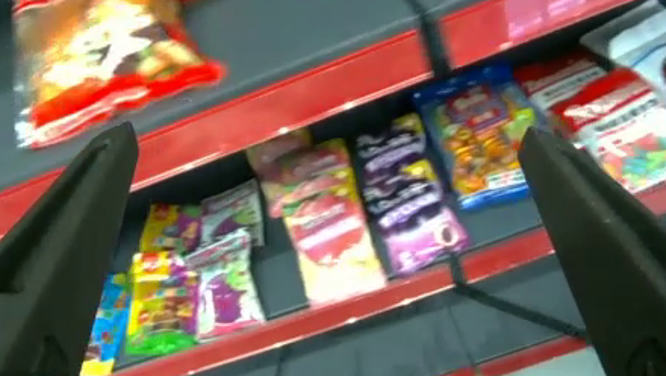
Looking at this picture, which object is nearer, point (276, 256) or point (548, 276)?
point (276, 256)

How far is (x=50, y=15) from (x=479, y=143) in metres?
0.576

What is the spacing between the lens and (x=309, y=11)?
412mm

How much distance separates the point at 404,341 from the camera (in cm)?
103.2

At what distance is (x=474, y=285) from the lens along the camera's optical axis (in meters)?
1.058

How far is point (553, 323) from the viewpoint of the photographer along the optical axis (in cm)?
100.4

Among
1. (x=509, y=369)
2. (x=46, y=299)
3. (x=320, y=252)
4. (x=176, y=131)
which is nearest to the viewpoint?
(x=46, y=299)

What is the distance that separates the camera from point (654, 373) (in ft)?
0.278

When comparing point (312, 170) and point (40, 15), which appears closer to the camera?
point (40, 15)

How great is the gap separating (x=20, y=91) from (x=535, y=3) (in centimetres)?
41.8

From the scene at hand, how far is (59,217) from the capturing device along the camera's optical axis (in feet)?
0.297

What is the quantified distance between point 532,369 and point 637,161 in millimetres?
488

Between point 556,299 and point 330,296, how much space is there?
1.789 feet

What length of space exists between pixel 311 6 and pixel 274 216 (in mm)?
437

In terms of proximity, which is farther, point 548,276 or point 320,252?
point 548,276

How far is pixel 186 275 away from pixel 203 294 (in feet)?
0.205

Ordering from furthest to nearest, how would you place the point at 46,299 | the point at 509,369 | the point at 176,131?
the point at 509,369 > the point at 176,131 > the point at 46,299

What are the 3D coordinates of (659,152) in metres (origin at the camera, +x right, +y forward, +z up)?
(0.435, 0.701, 0.049)

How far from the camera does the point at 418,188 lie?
0.751 metres

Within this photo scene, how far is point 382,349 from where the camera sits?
103.1cm

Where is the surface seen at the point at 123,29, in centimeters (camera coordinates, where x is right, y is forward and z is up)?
(-16.2, 36.9, 12.2)

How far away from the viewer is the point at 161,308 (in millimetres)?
745

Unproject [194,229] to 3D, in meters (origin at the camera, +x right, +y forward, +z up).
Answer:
(-0.230, 0.819, -0.070)
